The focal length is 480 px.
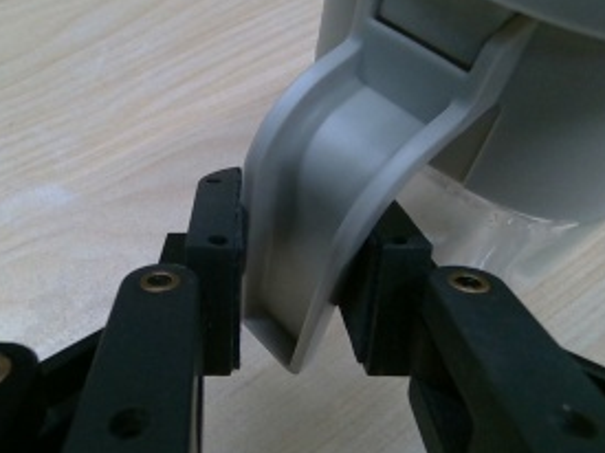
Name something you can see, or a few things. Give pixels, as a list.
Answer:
- handle (328, 212)

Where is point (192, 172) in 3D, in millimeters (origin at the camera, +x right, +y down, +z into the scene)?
(-41, -20, 173)

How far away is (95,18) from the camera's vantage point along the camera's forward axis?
21.4 centimetres

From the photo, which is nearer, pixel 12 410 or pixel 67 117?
pixel 12 410

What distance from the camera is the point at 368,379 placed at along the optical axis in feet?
0.462

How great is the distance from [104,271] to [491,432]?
12.7 centimetres

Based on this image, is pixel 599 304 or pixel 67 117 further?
pixel 67 117

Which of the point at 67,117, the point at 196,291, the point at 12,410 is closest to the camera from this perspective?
the point at 12,410

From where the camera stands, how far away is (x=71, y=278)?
0.148 metres

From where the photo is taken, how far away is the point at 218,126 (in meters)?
0.185

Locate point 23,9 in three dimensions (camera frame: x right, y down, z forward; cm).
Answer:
(-13.5, -10.5, 21.4)

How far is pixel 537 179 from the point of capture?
0.075 metres

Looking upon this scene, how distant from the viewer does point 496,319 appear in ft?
0.228

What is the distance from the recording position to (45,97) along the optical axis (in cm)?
18.7

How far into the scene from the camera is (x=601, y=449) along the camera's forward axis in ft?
0.164

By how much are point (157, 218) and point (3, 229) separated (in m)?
0.053

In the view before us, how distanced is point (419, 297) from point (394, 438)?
0.221 ft

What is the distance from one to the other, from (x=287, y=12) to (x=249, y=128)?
3.00 inches
